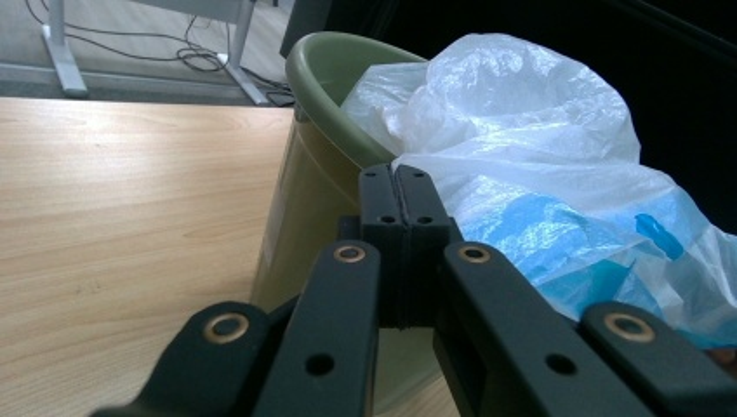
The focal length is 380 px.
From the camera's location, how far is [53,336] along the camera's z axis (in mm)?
224

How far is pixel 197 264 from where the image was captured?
0.30 m

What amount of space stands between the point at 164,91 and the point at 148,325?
1.65m

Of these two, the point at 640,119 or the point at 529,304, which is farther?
the point at 640,119

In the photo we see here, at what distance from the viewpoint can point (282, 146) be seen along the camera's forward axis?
494 mm

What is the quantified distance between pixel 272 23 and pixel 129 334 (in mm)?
3152

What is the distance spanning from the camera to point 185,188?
14.24 inches

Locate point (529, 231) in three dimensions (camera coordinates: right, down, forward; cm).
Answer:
(5.4, 0.8, 12.6)

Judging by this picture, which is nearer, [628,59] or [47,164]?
[47,164]

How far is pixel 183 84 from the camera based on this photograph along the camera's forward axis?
1720 mm

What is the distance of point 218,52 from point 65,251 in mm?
2125

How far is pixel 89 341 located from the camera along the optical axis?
9.06 inches

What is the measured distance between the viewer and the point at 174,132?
1.374ft

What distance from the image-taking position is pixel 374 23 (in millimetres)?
1583

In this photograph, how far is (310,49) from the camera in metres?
0.20

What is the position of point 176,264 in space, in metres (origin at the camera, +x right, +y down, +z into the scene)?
(-0.151, 0.045, 0.296)

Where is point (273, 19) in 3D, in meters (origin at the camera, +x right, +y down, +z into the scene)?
(-0.766, -1.528, 3.040)

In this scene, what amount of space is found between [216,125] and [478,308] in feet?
1.53

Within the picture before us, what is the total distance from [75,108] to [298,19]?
1.80m

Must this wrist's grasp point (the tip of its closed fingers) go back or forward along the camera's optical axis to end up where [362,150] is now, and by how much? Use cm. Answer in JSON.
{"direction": "forward", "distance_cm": 3.3}

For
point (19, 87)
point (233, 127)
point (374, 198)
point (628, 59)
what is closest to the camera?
point (374, 198)

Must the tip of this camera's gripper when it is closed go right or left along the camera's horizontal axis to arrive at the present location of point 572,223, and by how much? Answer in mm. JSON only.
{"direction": "right", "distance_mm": 65}

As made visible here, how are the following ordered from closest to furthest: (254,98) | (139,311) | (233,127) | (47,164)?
(139,311)
(47,164)
(233,127)
(254,98)

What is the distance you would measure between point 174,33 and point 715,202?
2432 mm

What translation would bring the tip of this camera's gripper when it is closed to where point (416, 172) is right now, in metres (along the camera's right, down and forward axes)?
(0.010, -0.006, 0.006)

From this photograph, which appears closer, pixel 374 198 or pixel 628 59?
pixel 374 198

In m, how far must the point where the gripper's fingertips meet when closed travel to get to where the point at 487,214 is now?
0.04
